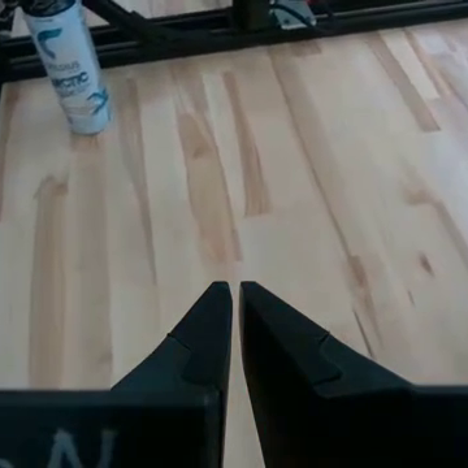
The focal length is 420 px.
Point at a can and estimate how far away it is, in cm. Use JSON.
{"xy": [72, 65], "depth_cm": 44.2}
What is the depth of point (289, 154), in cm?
48.8
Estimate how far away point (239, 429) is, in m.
0.339
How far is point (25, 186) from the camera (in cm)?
48.5
